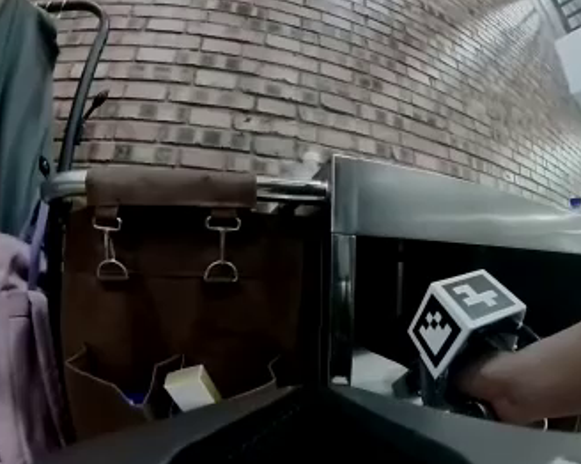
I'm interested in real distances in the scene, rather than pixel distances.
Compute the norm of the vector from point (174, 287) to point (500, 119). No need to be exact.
My estimate is 150 cm.

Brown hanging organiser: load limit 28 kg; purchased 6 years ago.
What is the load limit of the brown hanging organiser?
28 kg

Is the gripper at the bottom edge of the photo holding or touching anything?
No object can be seen held by the gripper at the bottom edge.

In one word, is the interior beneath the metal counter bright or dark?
Dark

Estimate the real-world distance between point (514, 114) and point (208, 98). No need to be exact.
They're about 146 cm apart.

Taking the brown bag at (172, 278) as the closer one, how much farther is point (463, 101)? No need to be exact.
I'd say 73 cm.

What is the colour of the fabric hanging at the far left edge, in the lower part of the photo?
Pale purple

